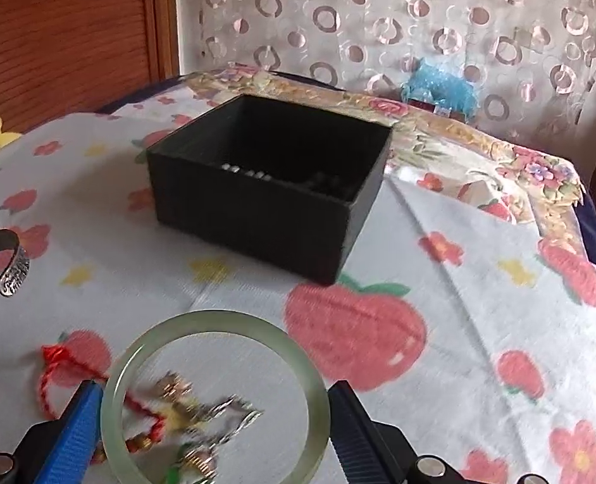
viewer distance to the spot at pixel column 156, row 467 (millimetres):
131
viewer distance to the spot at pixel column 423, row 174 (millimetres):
924
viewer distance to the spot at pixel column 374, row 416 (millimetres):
164
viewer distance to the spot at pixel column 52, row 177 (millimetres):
294
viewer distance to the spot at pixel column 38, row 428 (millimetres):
72
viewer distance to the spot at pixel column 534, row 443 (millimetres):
157
